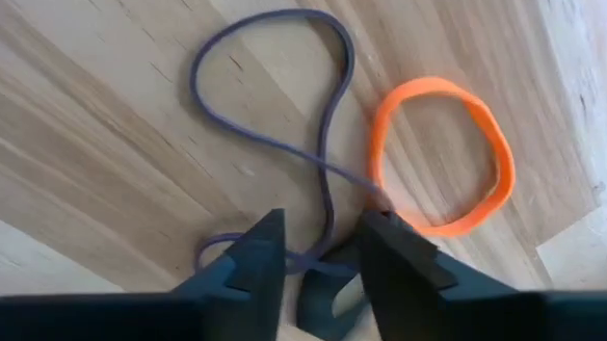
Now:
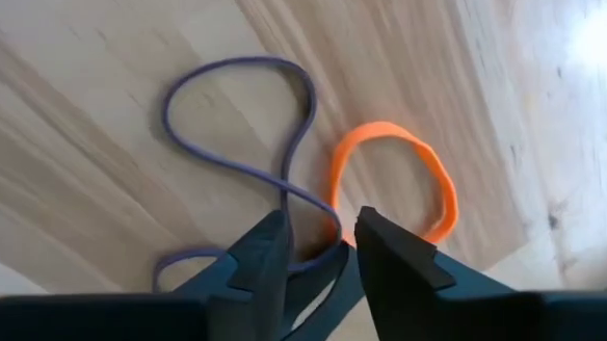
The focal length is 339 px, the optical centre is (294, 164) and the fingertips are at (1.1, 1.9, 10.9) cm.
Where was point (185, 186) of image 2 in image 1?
[219, 161]
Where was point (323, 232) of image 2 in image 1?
[365, 209]
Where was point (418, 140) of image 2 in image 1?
[469, 96]
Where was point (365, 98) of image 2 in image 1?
[409, 50]
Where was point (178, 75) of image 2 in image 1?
[202, 38]
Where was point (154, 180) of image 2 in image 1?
[186, 156]
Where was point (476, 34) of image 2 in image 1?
out of view
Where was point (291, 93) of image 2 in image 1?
[325, 49]
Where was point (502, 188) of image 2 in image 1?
[568, 147]
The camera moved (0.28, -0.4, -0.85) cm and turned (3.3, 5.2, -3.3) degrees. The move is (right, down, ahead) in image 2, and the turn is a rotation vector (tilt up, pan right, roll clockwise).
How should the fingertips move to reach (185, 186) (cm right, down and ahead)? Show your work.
Match in image 1: (219, 161)
Lens distortion: small
Without the rotation = (219, 161) rotated by (-3.3, -5.2, 3.3) degrees = (186, 175)
Shift in y = 175 - 186 = -11 px
Pixels from centre = 175 - 164 = 11 px
Depth = (focal length · move down - pixels from centre · move ahead) / shift = (339 · (-0.4) - 11 · (-0.85)) / (-11) = (-135.6 - (-9.35)) / (-11) = -126.25 / (-11) = 11.5 cm
Right of the camera = (x - centre x) · depth / focal length = (185 - 294) · 11.5 / 339 = -3.7 cm
Down from the camera = (y - centre y) · depth / focal length = (186 - 164) · 11.5 / 339 = 0.7 cm
Offset = (right, down, depth) - fingertips = (-3.7, 0.7, 11.5) - (1.1, 1.9, 10.9) = (-4.8, -1.2, 0.6) cm
Between the fingers? maybe
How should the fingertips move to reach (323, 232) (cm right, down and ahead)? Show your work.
Match in image 1: (365, 209)
Lens distortion: small
Without the rotation = (365, 209) rotated by (-3.3, -5.2, 3.3) degrees = (331, 231)
Shift in x = 331 - 323 = 8 px, too small to triangulate
Depth by eye ≈ 13.2 cm
Right of the camera = (x - centre x) · depth / focal length = (323 - 294) · 13.2 / 339 = 1.1 cm
Down from the camera = (y - centre y) · depth / focal length = (232 - 164) · 13.2 / 339 = 2.6 cm
Offset = (right, down, depth) - fingertips = (1.1, 2.6, 13.2) - (1.1, 1.9, 10.9) = (0.0, 0.7, 2.3) cm
Between the fingers? no
